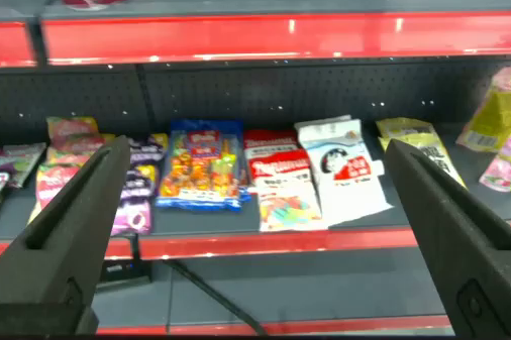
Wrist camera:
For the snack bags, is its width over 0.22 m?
No
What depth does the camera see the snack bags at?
0.672 m
